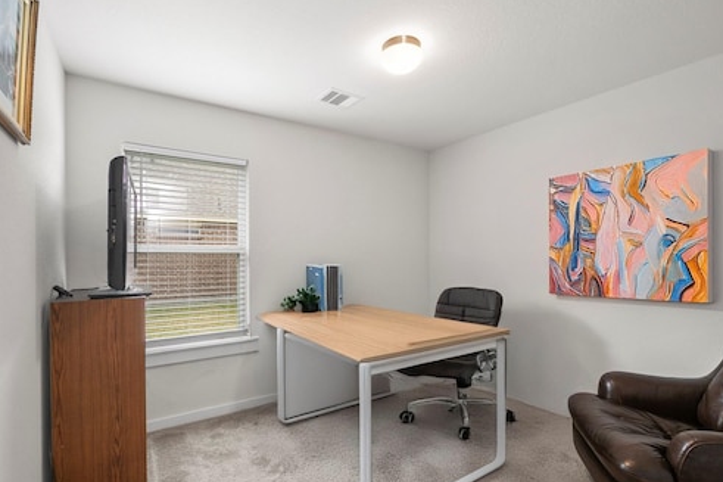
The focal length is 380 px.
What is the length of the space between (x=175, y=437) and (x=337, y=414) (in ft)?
3.92

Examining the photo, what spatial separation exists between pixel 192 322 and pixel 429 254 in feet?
8.39

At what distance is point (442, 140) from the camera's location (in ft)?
13.1

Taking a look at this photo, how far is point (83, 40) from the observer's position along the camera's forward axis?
2.02 m

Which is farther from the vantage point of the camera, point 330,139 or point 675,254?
point 330,139

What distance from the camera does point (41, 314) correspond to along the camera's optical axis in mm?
1717

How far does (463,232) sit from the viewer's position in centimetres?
393

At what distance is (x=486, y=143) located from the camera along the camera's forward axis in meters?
3.72

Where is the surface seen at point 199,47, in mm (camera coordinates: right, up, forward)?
(-944, 1118, 2130)

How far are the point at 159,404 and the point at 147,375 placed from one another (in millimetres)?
235

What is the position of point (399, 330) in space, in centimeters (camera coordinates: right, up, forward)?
(23, -55, 237)

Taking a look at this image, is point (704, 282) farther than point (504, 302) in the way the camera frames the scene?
No

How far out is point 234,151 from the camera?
3052 mm

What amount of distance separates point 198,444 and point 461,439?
1.78 metres

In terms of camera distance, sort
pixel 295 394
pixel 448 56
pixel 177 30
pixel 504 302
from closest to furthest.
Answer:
1. pixel 177 30
2. pixel 448 56
3. pixel 295 394
4. pixel 504 302

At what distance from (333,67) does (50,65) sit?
5.11ft

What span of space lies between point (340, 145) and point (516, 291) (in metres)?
2.11

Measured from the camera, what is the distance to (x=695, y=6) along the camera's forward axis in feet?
6.29

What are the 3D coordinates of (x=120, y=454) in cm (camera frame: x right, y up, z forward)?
(-121, -107, 184)

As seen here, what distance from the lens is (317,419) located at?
2.95m

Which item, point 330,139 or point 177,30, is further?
point 330,139

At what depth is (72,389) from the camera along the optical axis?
1.73 metres

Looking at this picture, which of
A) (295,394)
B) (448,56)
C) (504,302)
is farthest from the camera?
(504,302)
